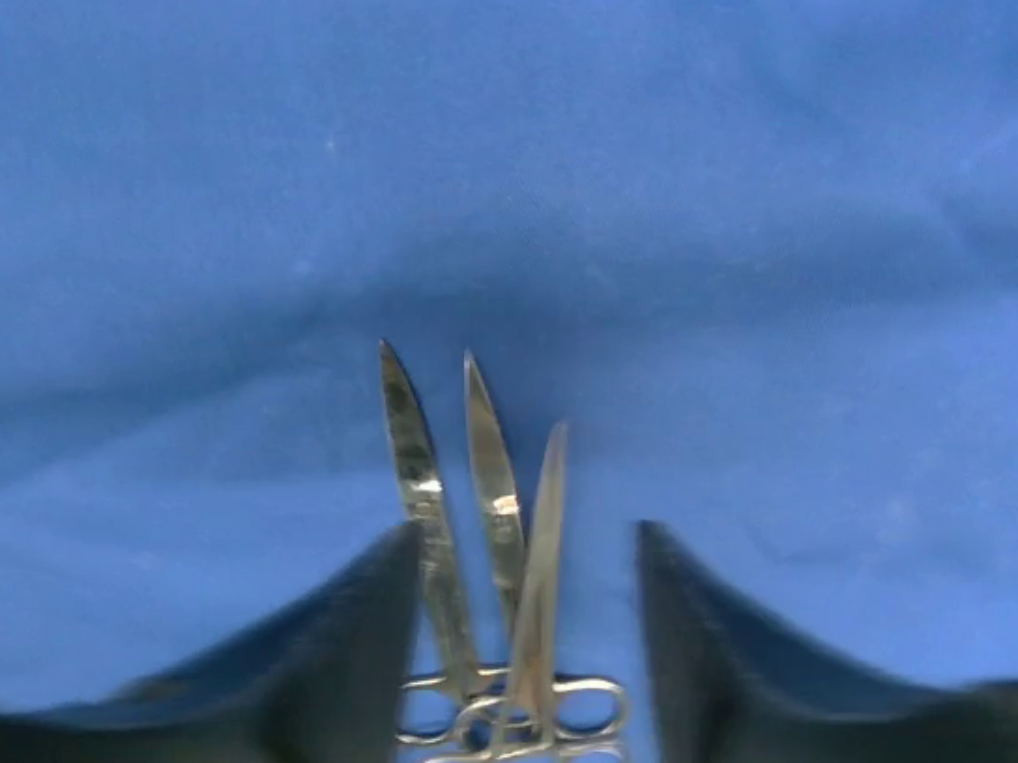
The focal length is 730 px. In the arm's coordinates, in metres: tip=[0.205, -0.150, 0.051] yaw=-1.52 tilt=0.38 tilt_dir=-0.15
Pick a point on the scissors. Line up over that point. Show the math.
Scissors: at (470, 681)
Going straight down, the gripper lands at: (525, 448)
Gap right in the picture ≈ -0.018 m
Gap up in the picture ≈ -0.077 m
Picture right, in the arm's axes = (cos(yaw), sin(yaw)) = (cos(-1.52), sin(-1.52)) = (0.051, -0.999)
Picture up, in the arm's axes = (-sin(yaw), cos(yaw)) = (0.999, 0.051)
Move = gap right * picture right + gap up * picture up = -0.018 * (0.051, -0.999) + (-0.077) * (0.999, 0.051) = (-0.078, 0.014) m
Goal = tip + move = (0.205, -0.150) + (-0.078, 0.014) = (0.127, -0.136) m
Distance to move = sqrt((-0.078)^2 + 0.014^2) = 0.079 m
Already lined up (within 0.02 m)? 0.079 >= 0.02, so no
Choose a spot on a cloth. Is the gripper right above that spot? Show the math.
Cloth: at (777, 223)
Going straight down, the gripper lands at: (525, 448)
Gap right in the picture ≈ 0.052 m
Gap up in the picture ≈ 0.056 m
Picture right, in the arm's axes = (cos(yaw), sin(yaw)) = (cos(-1.52), sin(-1.52)) = (0.051, -0.999)
Picture up, in the arm's axes = (-sin(yaw), cos(yaw)) = (0.999, 0.051)
Move = gap right * picture right + gap up * picture up = 0.052 * (0.051, -0.999) + 0.056 * (0.999, 0.051) = (0.059, -0.049) m
Goal = tip + move = (0.205, -0.150) + (0.059, -0.049) = (0.264, -0.199) m
Distance to move = sqrt(0.059^2 + (-0.049)^2) = 0.077 m
Lined up (within 0.02 m)? 0.077 >= 0.02, so no
